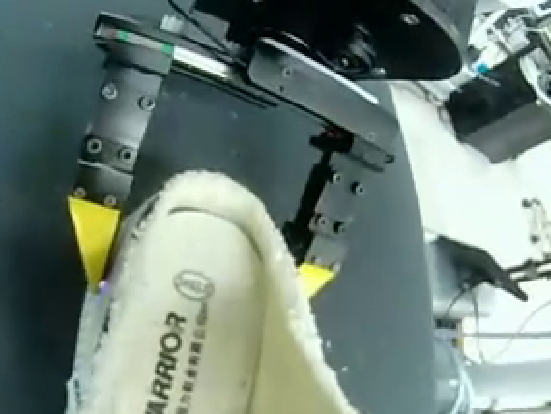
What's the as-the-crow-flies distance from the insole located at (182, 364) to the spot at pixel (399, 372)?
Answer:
Approximately 17.2 cm.
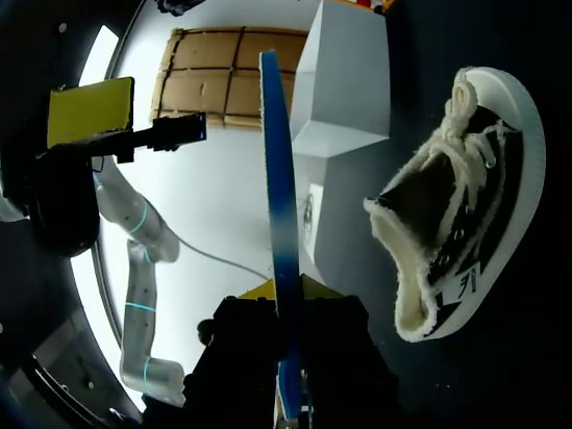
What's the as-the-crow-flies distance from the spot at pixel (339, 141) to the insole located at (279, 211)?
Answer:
Approximately 39.2 cm.
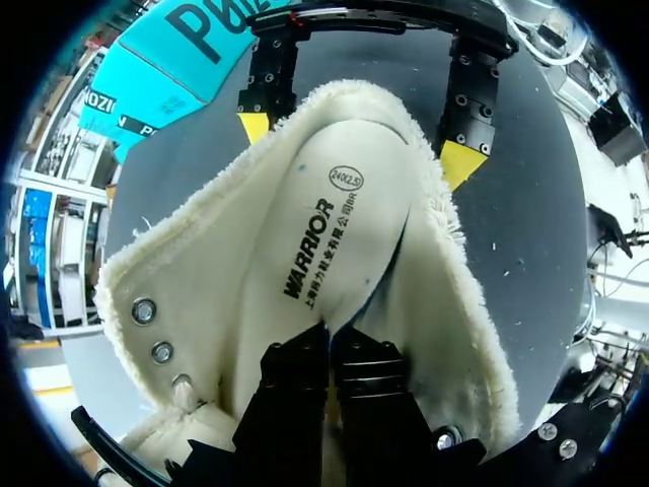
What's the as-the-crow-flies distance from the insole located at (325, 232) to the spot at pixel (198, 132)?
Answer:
Approximately 19.0 cm.
